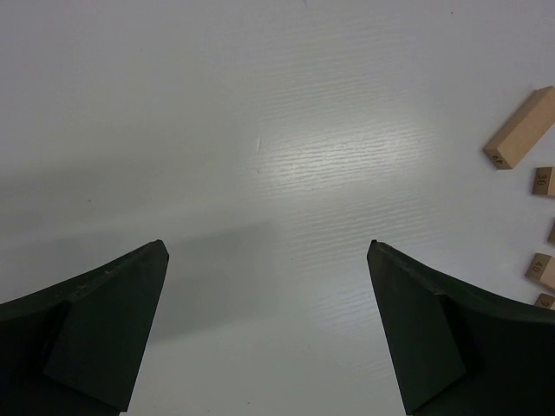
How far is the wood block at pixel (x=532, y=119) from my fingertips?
Approx. 27.0 centimetres
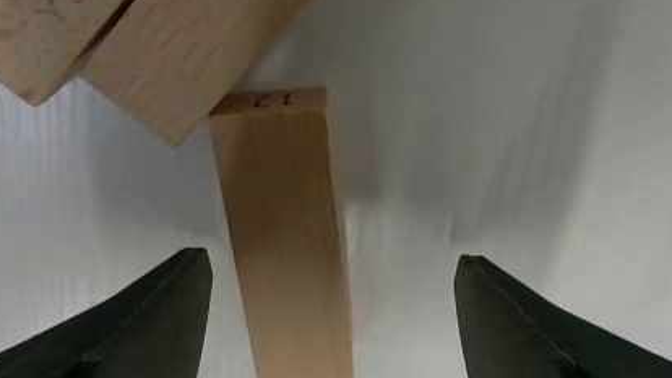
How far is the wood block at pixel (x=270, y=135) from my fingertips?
Approx. 3.8 centimetres
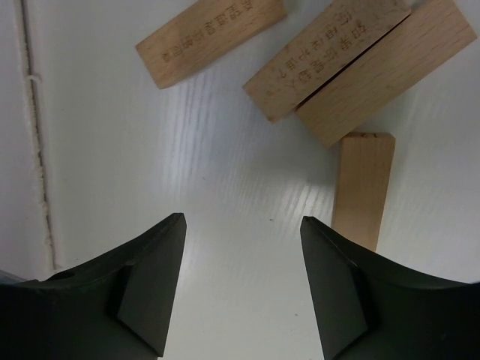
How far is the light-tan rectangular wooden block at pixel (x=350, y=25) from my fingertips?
Approx. 10.3 centimetres
